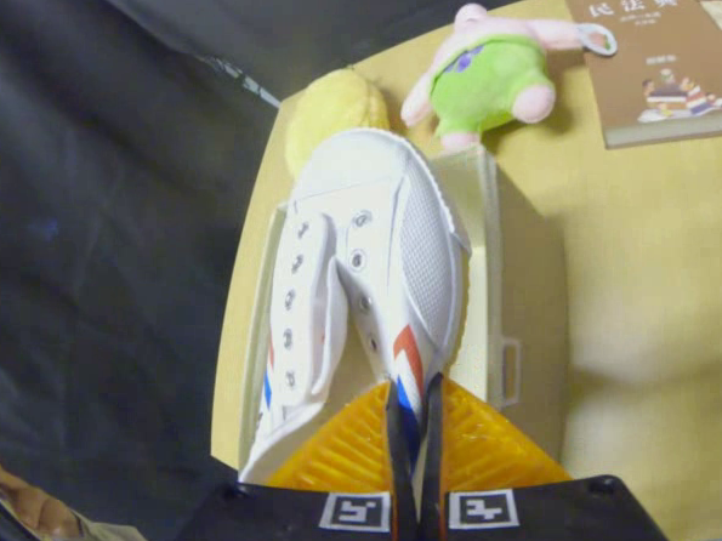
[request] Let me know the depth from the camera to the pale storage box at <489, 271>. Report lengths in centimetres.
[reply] 19 centimetres
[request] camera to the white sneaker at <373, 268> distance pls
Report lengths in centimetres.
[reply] 16 centimetres
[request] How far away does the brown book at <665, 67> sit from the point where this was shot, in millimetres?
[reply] 252 millimetres
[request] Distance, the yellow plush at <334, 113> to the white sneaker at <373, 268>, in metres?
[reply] 0.41 metres
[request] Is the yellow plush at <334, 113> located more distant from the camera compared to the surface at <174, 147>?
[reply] No
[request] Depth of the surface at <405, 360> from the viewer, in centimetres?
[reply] 13 centimetres
